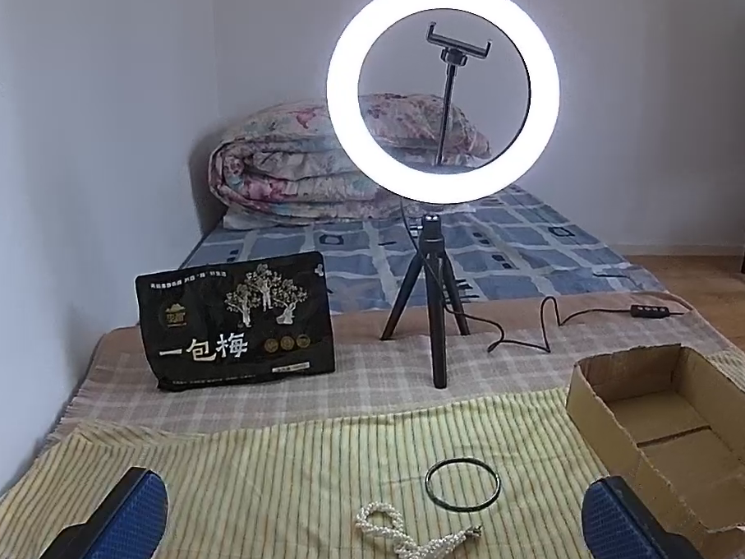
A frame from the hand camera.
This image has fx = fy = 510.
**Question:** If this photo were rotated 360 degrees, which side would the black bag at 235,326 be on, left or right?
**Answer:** left

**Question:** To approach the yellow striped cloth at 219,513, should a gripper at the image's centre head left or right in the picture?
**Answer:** left

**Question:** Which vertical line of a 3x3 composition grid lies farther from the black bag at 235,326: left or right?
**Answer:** right

